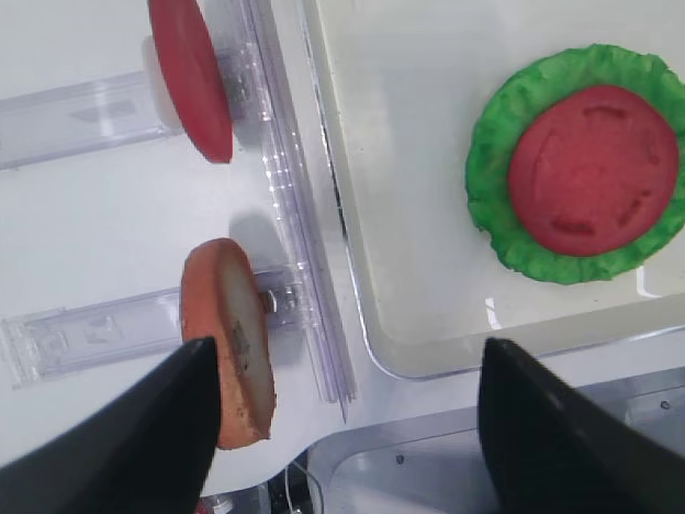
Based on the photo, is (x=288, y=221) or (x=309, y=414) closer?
(x=288, y=221)

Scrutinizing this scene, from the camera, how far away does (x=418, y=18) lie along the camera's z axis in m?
0.27

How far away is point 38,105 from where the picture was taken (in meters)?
0.28

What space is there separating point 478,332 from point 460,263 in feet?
0.14

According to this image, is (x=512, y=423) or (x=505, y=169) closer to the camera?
(x=512, y=423)

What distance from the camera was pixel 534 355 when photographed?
0.980 ft

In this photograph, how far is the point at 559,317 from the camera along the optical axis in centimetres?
31.2

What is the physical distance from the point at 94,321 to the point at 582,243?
0.26 metres

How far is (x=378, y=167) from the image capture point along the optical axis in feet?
0.95

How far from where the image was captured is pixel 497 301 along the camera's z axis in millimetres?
309

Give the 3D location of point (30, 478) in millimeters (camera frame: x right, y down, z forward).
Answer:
(-39, 28, 69)

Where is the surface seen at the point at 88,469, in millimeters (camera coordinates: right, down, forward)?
(-32, 27, 71)

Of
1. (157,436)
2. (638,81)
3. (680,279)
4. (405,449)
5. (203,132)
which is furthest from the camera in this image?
(405,449)

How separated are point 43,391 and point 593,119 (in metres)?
0.33

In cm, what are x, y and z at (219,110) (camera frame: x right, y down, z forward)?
(-5.4, -6.4, 23.3)

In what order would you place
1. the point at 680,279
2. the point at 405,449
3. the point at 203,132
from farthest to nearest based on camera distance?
the point at 405,449 > the point at 680,279 > the point at 203,132

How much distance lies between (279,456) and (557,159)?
0.23m

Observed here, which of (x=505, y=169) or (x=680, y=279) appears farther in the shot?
(x=680, y=279)

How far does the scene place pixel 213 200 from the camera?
0.29m

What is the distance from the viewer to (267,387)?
25.6cm

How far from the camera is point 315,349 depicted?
310 mm

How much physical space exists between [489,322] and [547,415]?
0.763ft

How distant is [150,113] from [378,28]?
126mm
